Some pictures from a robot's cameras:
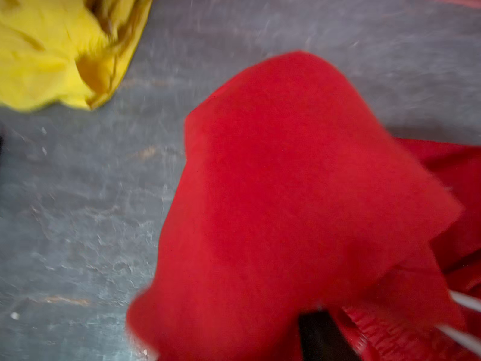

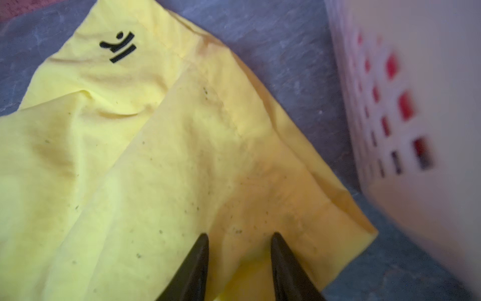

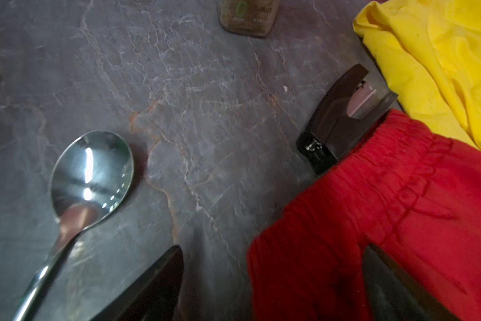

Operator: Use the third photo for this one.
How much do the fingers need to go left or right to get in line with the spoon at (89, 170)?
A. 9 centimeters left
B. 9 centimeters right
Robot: A
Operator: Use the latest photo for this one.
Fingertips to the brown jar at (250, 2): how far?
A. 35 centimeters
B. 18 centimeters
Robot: B
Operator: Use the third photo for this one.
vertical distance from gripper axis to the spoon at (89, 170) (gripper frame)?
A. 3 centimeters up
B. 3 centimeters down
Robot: A
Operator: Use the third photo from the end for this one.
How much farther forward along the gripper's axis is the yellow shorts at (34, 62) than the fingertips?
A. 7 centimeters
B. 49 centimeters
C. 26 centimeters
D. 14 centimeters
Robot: C
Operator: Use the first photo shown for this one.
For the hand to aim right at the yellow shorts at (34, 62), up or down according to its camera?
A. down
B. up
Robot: B
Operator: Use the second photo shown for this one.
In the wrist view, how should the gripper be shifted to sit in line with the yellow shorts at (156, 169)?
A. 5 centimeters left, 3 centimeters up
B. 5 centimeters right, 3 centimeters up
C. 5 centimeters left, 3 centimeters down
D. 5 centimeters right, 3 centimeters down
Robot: A
